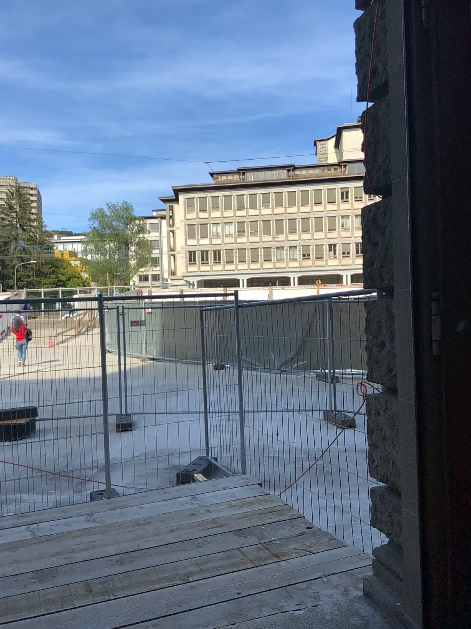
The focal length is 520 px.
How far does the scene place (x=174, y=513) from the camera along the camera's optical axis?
4078 mm

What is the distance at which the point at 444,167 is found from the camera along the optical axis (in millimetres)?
1897

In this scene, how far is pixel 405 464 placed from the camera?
2.46 metres

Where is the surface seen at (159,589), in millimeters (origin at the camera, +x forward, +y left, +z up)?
(2965, 425, -1594)

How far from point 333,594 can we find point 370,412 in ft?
3.30

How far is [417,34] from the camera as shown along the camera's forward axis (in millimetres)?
1962

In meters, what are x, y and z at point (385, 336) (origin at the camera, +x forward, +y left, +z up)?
(2.69, -0.77, -0.15)

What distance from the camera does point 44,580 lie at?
3.12m

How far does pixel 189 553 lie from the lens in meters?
3.39

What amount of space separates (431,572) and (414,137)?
164 centimetres

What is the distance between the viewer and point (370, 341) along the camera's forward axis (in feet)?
9.36

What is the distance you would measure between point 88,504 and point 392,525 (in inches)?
110

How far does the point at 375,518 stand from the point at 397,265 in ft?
4.62

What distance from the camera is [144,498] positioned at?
14.9 ft

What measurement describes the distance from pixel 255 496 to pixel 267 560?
1.14 m

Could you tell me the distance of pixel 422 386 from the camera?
1999mm

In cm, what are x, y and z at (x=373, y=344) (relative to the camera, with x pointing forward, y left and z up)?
(282, -75, -20)
